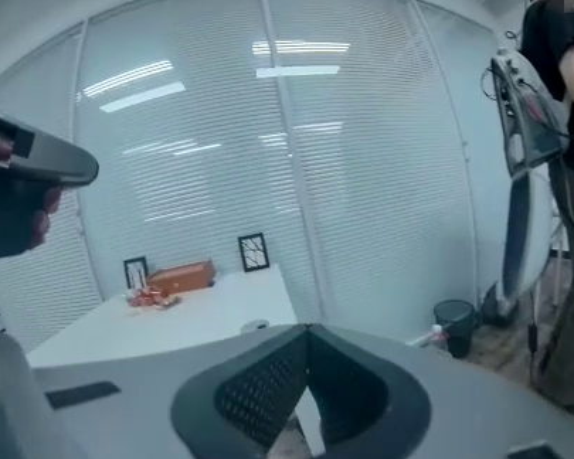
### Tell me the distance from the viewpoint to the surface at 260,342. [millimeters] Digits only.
88

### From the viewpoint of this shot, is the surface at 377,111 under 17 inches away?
no

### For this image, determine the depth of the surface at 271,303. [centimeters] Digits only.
55.1

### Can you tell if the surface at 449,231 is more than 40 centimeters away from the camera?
yes

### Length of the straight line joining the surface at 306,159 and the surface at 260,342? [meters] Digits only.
0.925

